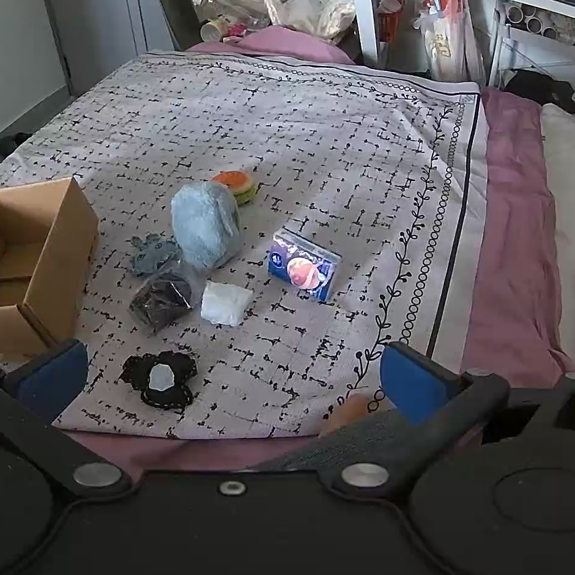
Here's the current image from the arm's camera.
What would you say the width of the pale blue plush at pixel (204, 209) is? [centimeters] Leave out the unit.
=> 7.2
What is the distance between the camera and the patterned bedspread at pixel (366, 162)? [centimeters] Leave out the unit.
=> 62.4
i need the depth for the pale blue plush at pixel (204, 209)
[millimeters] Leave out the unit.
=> 474
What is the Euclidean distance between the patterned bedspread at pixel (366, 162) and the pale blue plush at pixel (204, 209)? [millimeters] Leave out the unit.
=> 277
